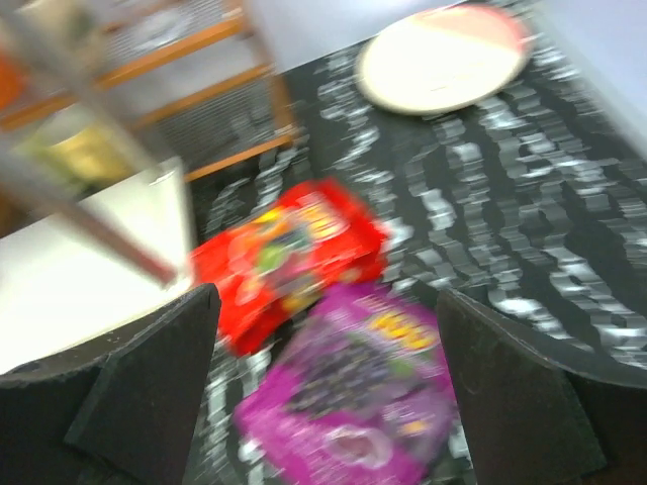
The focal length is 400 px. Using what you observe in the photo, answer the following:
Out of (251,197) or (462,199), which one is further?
(251,197)

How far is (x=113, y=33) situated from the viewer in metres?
0.427

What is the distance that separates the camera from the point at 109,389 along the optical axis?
77 millimetres

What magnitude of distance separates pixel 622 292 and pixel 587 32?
33.1 cm

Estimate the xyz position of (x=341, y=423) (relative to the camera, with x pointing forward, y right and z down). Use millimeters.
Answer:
(259, 9, 116)

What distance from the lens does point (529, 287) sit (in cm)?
34.8

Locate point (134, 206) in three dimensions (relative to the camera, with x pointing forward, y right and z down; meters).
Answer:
(0.446, -0.218, -0.046)

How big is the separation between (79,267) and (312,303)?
265 millimetres

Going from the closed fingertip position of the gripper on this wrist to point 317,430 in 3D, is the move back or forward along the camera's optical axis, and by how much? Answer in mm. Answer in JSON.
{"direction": "forward", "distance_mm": 112}

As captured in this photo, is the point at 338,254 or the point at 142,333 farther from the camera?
the point at 338,254

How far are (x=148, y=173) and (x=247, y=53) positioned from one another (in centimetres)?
24.8

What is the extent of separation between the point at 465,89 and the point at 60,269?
0.509 m

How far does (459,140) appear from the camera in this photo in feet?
1.478

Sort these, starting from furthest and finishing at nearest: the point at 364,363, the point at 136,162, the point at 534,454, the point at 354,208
the point at 136,162 → the point at 354,208 → the point at 364,363 → the point at 534,454

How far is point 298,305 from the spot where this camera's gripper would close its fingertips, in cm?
19.8

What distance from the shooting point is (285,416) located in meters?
0.272

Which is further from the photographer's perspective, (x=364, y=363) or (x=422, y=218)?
(x=422, y=218)

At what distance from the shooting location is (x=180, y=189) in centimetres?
45.1

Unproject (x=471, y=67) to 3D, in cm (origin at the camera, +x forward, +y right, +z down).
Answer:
(49.4, 18.1, -22.6)

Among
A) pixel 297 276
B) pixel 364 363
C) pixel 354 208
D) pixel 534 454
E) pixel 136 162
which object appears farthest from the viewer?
pixel 136 162

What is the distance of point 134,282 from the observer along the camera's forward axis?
38.9 centimetres

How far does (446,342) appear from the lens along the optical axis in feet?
0.446

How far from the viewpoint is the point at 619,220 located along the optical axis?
356 millimetres

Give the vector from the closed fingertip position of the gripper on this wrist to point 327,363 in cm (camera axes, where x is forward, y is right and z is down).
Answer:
(14.0, 0.1, 6.6)

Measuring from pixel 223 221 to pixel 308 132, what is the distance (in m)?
0.163

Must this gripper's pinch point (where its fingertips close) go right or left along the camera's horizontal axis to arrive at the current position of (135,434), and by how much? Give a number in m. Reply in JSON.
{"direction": "left", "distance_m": 0.041}

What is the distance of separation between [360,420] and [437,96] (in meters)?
0.389
